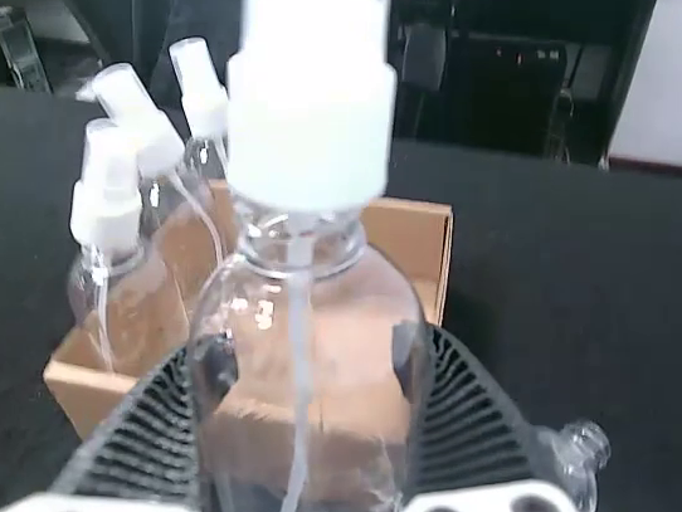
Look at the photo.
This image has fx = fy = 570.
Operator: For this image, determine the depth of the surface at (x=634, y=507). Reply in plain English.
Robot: The camera sees the surface at (x=634, y=507) at a depth of 23.1 cm.
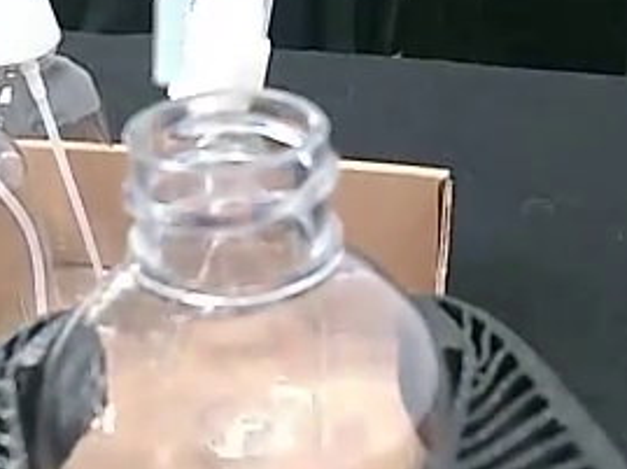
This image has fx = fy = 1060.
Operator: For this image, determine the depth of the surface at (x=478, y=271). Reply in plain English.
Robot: The camera sees the surface at (x=478, y=271) at a depth of 35.3 cm.
